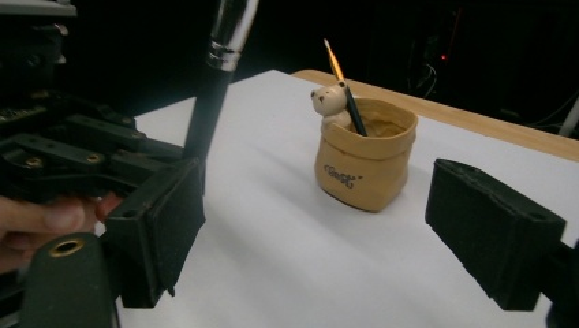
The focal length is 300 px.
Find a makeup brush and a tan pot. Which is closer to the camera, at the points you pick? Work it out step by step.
Makeup brush: at (352, 108), depth ≈ 26.2 cm
Tan pot: at (361, 161), depth ≈ 23.4 cm
Depths: 23.4 < 26.2
Answer: tan pot
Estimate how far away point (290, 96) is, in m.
0.489
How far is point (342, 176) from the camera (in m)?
0.253
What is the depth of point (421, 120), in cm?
39.4
